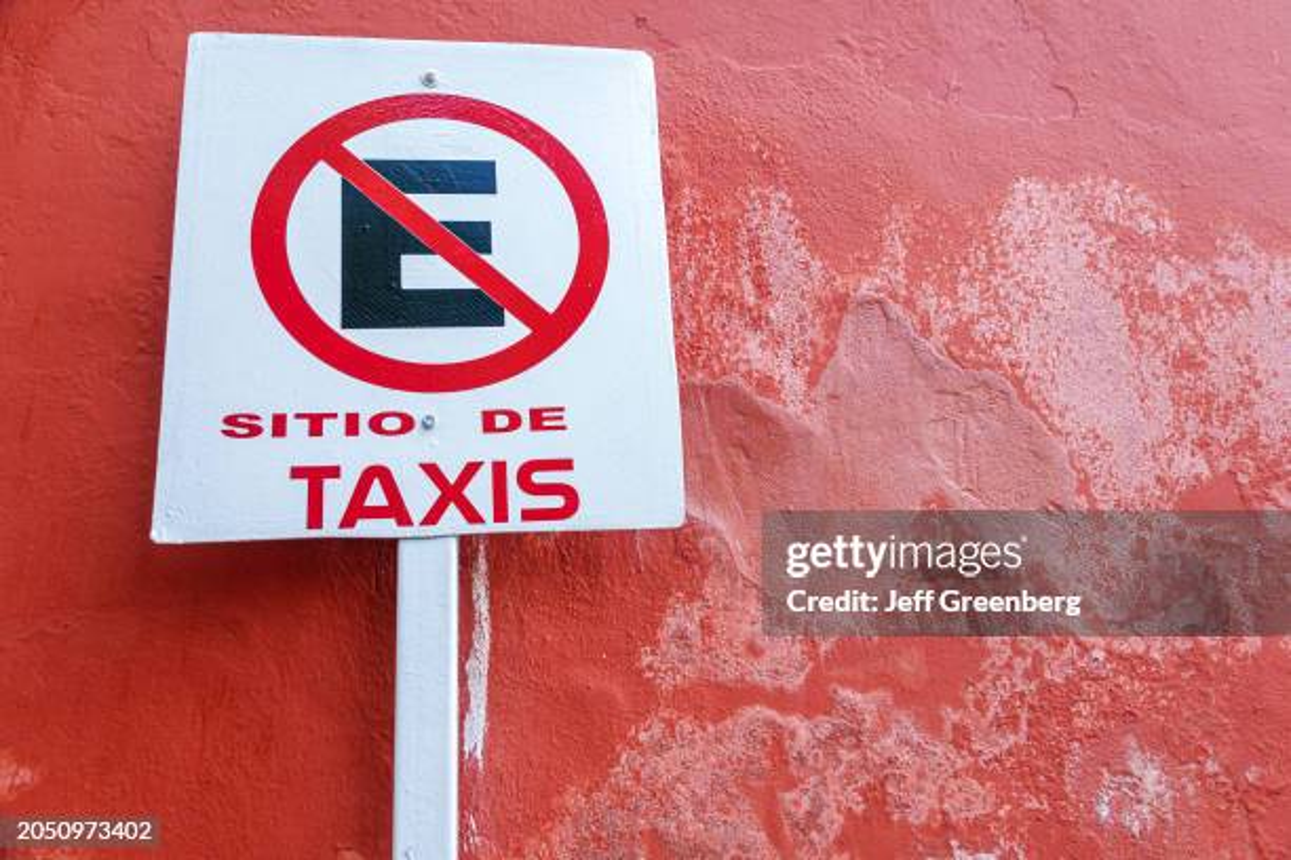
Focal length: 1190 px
In this picture, how far from the camera is the sign post at <418, 325>?
Roughly 104.9cm.
